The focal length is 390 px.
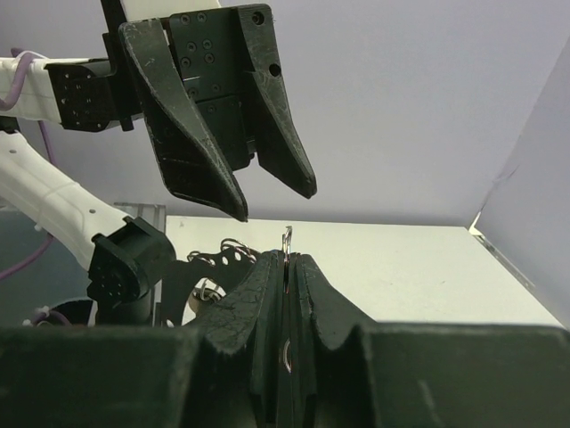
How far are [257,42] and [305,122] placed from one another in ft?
1.628

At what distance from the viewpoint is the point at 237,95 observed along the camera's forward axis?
0.250m

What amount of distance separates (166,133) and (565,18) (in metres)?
0.838

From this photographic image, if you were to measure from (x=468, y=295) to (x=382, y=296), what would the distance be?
0.186 m

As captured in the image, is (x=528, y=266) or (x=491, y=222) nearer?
(x=528, y=266)

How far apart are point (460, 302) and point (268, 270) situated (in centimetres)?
67.2

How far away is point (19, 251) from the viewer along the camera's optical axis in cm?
58.3

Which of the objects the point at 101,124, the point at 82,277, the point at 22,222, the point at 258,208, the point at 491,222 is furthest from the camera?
the point at 491,222

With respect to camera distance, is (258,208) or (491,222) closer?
(258,208)

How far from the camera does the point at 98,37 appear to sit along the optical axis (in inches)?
22.47

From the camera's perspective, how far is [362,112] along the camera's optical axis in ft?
2.393

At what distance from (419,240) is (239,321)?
832mm

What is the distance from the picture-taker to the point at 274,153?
9.05 inches

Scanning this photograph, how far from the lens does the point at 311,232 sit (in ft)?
2.600

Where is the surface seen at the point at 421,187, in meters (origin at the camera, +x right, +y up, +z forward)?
(0.310, 0.060, 0.868)

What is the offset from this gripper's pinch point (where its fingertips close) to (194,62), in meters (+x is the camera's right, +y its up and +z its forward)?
(-0.054, 0.108, 0.081)

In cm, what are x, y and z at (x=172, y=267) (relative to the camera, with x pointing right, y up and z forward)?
(-13.7, -6.6, 47.5)

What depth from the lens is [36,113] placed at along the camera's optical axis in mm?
370

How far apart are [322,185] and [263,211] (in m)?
0.136

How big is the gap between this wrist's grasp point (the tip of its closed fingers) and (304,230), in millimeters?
644

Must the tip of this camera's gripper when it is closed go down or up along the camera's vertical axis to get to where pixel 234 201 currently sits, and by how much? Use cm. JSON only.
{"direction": "up", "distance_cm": 2.4}

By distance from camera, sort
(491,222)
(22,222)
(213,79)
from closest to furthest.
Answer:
(213,79) → (22,222) → (491,222)

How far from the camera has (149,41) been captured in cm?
20.6

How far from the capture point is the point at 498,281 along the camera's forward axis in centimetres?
77.7

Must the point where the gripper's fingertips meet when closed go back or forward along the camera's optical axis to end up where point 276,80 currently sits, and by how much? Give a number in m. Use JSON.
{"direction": "forward", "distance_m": 0.079}

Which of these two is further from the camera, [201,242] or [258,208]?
[258,208]

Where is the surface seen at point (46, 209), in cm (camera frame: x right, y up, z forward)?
(-26.8, 0.5, 43.9)
